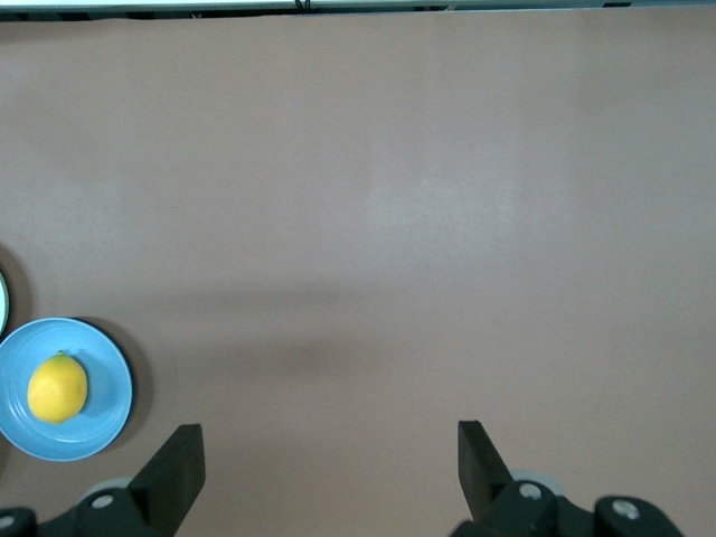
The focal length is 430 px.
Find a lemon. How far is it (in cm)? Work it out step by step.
Position in the image: (58, 383)
Edges: (36, 369), (78, 411)
Apparent size = √((78 - 36)² + (411 - 369)²) = 59 px
Real size ≈ 7.5 cm
Depth = focal length × real size / apparent size = 430 × 7.5 / 59 = 54.7 cm
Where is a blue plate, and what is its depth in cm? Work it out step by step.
Position in the image: (36, 341)
Edges: (66, 318), (66, 460)
Apparent size = 460 - 318 = 142 px
Real size ≈ 19.6 cm
Depth = focal length × real size / apparent size = 430 × 19.6 / 142 = 59.4 cm
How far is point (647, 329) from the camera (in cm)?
58.7
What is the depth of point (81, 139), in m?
0.589
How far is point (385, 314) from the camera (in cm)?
59.4
